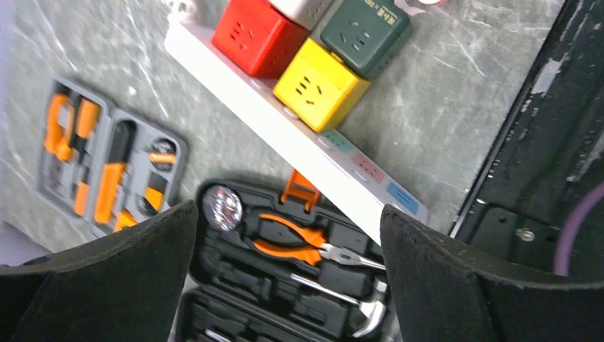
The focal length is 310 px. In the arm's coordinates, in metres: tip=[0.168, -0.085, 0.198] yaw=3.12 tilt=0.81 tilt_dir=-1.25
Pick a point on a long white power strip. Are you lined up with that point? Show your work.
Long white power strip: at (321, 154)
Spot straight below the gripper: (339, 177)
Offset right in the image ≈ -0.015 m
Offset up in the image ≈ 0.018 m
Image right, in the arm's axes = (cos(yaw), sin(yaw)) = (cos(3.12), sin(3.12)) = (-1.000, 0.022)
Image up, in the arm's axes = (-sin(yaw), cos(yaw)) = (-0.022, -1.000)
Move = offset right × image right + offset up × image up = -0.015 × (-1.000, 0.022) + 0.018 × (-0.022, -1.000) = (0.015, -0.018) m
Target = tip + move = (0.168, -0.085) + (0.015, -0.018) = (0.183, -0.103) m
Length of the move = √(0.015² + (-0.018)²) = 0.023 m
Lined up (within 0.02 m)? 0.023 ≥ 0.02, so no
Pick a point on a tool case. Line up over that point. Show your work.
Tool case: at (112, 160)
Spot straight below the gripper: (339, 177)
Offset right in the image ≈ -0.330 m
Offset up in the image ≈ -0.005 m (as if seen from straight overhead; perspective puts the point's pixel above the landing spot)
Image right, in the arm's axes = (cos(yaw), sin(yaw)) = (cos(3.12), sin(3.12)) = (-1.000, 0.022)
Image up, in the arm's axes = (-sin(yaw), cos(yaw)) = (-0.022, -1.000)
Move = offset right × image right + offset up × image up = -0.330 × (-1.000, 0.022) + (-0.005) × (-0.022, -1.000) = (0.330, -0.002) m
Target = tip + move = (0.168, -0.085) + (0.330, -0.002) = (0.498, -0.087) m
Length of the move = √(0.330² + (-0.002)²) = 0.330 m
Lined up already (within 0.02 m)? 0.330 ≥ 0.02, so no
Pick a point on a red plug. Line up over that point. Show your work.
Red plug: at (258, 38)
Spot straight below the gripper: (339, 177)
Offset right in the image ≈ -0.081 m
Offset up in the image ≈ 0.120 m
Image right, in the arm's axes = (cos(yaw), sin(yaw)) = (cos(3.12), sin(3.12)) = (-1.000, 0.022)
Image up, in the arm's axes = (-sin(yaw), cos(yaw)) = (-0.022, -1.000)
Move = offset right × image right + offset up × image up = -0.081 × (-1.000, 0.022) + 0.120 × (-0.022, -1.000) = (0.078, -0.122) m
Target = tip + move = (0.168, -0.085) + (0.078, -0.122) = (0.246, -0.207) m
Length of the move = √(0.078² + (-0.122)²) = 0.145 m
Lined up already (within 0.02 m)? 0.145 ≥ 0.02, so no
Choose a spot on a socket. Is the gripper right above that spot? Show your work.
Socket: at (367, 31)
Spot straight below the gripper: (339, 177)
Offset right in the image ≈ 0.016 m
Offset up in the image ≈ 0.119 m
Image right, in the arm's axes = (cos(yaw), sin(yaw)) = (cos(3.12), sin(3.12)) = (-1.000, 0.022)
Image up, in the arm's axes = (-sin(yaw), cos(yaw)) = (-0.022, -1.000)
Move = offset right × image right + offset up × image up = 0.016 × (-1.000, 0.022) + 0.119 × (-0.022, -1.000) = (-0.019, -0.119) m
Target = tip + move = (0.168, -0.085) + (-0.019, -0.119) = (0.149, -0.204) m
Length of the move = √((-0.019)² + (-0.119)²) = 0.121 m
Lined up (within 0.02 m)? 0.121 ≥ 0.02, so no
